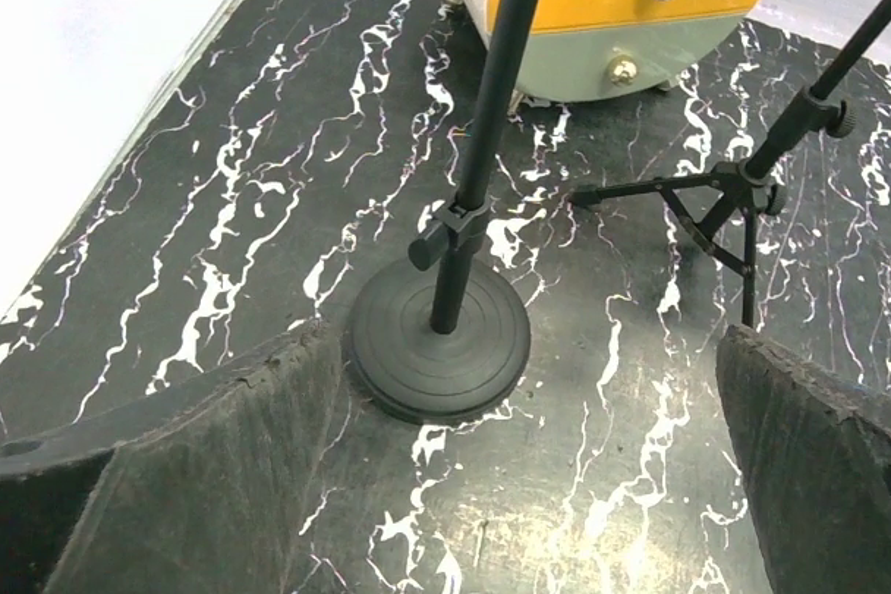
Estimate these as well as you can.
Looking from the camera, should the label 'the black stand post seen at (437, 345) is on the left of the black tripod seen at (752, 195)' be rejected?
no
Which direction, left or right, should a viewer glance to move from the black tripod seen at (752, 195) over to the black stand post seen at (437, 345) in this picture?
left
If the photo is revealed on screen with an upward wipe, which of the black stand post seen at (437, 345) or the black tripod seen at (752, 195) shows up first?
the black stand post
